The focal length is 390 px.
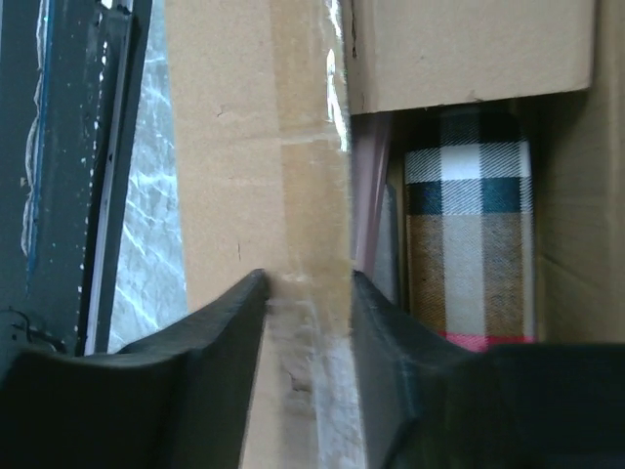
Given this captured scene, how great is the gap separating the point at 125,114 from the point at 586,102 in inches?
12.11

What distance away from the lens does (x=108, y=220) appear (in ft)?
1.056

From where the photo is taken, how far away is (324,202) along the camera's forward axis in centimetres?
13.7

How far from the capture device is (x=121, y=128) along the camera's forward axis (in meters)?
0.309

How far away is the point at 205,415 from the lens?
74 mm

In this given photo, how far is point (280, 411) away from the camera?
0.154 meters

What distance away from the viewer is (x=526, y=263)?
183mm

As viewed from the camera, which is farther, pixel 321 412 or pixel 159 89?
pixel 159 89

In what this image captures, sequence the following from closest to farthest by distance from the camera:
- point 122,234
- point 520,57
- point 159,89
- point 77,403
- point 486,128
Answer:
point 77,403 < point 520,57 < point 486,128 < point 159,89 < point 122,234

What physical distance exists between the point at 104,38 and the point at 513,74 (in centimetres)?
31.3

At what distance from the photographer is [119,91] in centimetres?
30.5

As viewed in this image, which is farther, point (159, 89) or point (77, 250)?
point (77, 250)

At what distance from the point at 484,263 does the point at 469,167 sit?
1.84 inches

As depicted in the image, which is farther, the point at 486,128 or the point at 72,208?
the point at 72,208

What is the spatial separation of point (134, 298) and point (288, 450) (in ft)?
0.711

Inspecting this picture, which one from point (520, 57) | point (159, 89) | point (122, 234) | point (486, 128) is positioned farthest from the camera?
point (122, 234)

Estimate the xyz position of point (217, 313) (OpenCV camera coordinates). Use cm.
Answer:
(-2.6, 2.1, 9.9)

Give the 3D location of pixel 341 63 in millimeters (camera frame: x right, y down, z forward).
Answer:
(7, -59, 133)

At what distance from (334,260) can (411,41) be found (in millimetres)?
81

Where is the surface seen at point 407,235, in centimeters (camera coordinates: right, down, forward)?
(4.7, 0.2, 20.7)

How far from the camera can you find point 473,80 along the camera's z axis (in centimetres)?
12.8

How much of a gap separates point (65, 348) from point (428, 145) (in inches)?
14.01

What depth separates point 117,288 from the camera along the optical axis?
32.2 cm
